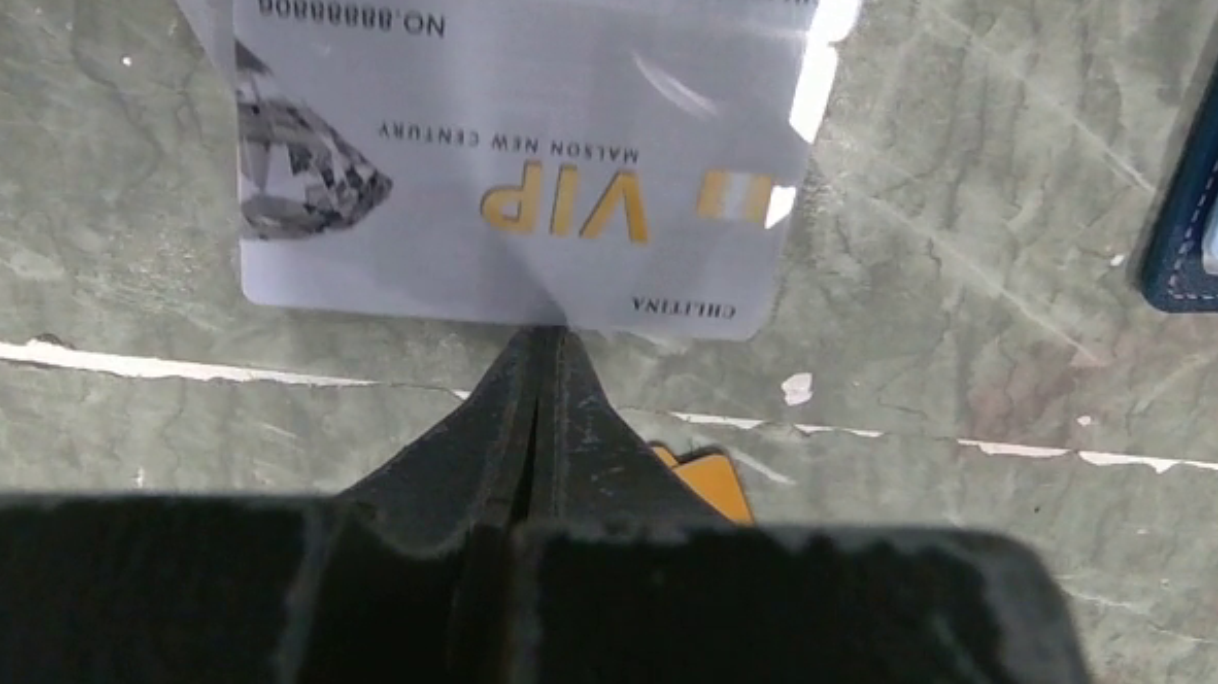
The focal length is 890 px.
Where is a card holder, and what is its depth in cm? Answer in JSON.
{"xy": [1192, 281], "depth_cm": 15.4}
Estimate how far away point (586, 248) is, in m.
0.143
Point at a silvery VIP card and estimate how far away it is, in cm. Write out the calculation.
Position in the image: (526, 161)
Edges: (241, 132), (793, 199)
Size in the image = sqrt((793 - 241)**2 + (199 - 132)**2) = 556 px
Actual size ~ 8.5 cm
Depth = focal length * actual size / size in the image = 890 * 8.5 / 556 = 13.6 cm
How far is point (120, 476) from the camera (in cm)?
15.7
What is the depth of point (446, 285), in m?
0.144
